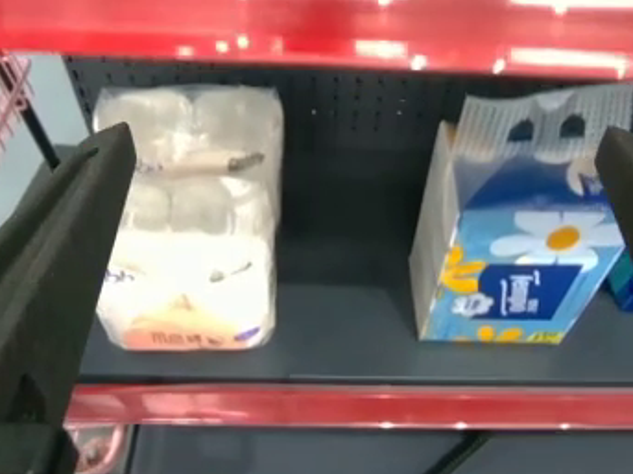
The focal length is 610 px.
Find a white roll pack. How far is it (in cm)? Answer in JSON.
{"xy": [191, 211], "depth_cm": 46.9}
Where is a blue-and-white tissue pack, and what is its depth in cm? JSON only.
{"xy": [523, 233], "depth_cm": 43.7}
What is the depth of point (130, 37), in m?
0.228
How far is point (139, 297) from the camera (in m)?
0.482
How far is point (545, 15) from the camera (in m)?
0.226
